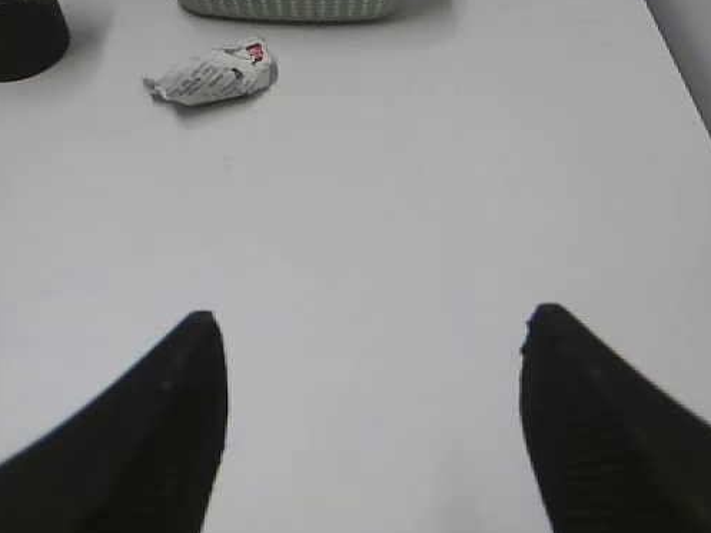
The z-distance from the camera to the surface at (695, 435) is 81 mm.
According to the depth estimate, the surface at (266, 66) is 460 mm from the camera.
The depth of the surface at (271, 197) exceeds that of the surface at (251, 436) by 77 mm.
